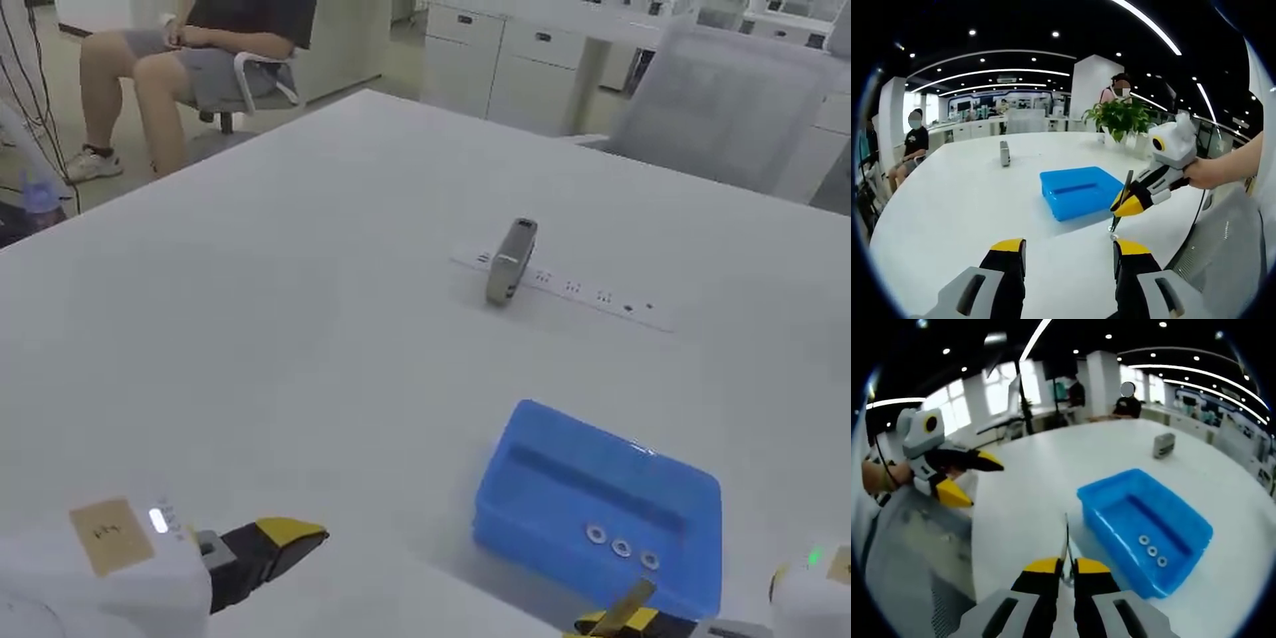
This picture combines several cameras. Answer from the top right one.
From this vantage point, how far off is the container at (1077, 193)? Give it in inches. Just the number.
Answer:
13.9
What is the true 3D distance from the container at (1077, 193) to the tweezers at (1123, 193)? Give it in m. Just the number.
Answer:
0.152
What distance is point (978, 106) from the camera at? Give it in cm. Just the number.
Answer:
381.0
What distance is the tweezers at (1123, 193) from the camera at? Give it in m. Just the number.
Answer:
0.219
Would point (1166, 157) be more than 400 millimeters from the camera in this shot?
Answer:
nope
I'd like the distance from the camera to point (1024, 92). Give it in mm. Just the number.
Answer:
4269
